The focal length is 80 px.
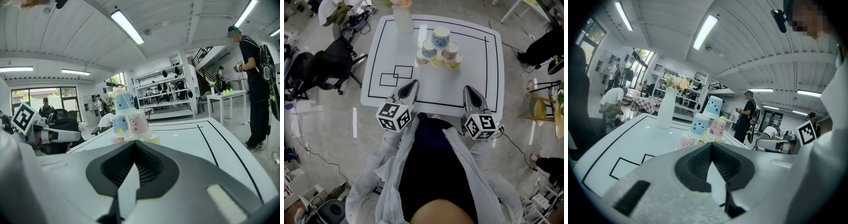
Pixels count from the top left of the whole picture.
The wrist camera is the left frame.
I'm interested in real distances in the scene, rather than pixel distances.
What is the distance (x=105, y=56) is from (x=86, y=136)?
128.52 inches

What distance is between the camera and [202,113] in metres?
2.409

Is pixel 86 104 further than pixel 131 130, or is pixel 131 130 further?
pixel 86 104

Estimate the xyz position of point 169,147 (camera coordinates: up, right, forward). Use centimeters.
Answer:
(-14.3, 11.7, 29.3)

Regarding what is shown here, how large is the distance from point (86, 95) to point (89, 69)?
152.6cm

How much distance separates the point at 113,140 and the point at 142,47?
3.239 metres

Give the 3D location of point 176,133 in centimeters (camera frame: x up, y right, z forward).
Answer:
(-11.3, 19.3, 38.0)

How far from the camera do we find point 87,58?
6.735 feet

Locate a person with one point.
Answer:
(255, 79)

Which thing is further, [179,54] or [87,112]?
[87,112]

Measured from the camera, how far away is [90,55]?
77.98 inches

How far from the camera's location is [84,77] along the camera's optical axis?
11.631ft

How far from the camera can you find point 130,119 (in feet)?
0.841

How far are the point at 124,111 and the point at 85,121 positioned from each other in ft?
15.531

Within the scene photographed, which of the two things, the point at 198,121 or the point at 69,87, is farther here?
the point at 69,87

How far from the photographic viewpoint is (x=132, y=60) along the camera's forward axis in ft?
10.274

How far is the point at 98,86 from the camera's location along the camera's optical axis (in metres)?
4.907

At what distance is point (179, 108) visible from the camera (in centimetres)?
348.3
